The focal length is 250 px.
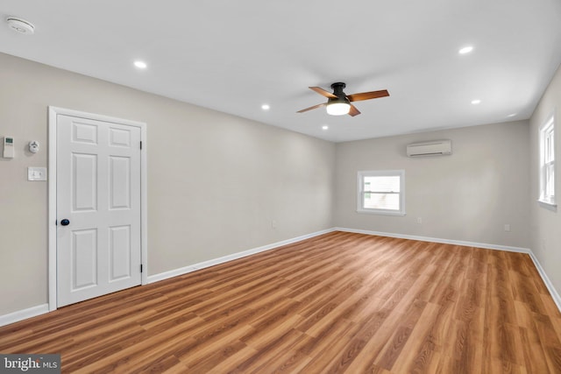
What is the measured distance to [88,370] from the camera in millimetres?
1768

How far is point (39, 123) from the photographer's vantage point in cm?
262

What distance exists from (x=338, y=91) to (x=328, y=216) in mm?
4466

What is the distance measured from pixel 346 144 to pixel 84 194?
6121mm

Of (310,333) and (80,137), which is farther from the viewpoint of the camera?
(80,137)

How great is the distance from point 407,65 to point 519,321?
279cm

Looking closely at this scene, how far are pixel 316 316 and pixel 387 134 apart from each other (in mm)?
5059

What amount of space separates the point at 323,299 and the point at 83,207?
9.77ft

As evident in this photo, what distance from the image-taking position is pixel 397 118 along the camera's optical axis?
188 inches

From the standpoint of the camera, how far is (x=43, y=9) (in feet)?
6.10

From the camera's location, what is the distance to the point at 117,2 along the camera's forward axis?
1796 millimetres

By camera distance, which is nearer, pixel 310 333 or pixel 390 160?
pixel 310 333

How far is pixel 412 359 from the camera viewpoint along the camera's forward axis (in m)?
1.90

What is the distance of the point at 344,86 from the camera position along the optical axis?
318cm

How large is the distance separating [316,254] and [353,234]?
232cm

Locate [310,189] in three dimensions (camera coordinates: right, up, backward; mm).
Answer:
(775, -67, -6410)

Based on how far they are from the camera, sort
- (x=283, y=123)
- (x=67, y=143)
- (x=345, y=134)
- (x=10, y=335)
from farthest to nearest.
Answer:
(x=345, y=134)
(x=283, y=123)
(x=67, y=143)
(x=10, y=335)

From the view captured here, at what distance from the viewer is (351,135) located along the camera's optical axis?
6312 millimetres

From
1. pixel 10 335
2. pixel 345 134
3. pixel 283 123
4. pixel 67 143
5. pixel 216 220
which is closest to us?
pixel 10 335

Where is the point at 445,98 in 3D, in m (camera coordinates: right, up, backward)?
(2.45, 1.31, -3.70)

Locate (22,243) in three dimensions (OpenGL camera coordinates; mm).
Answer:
(-2591, -563, -2510)

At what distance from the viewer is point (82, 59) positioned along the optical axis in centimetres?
258

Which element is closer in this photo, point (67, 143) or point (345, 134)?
point (67, 143)
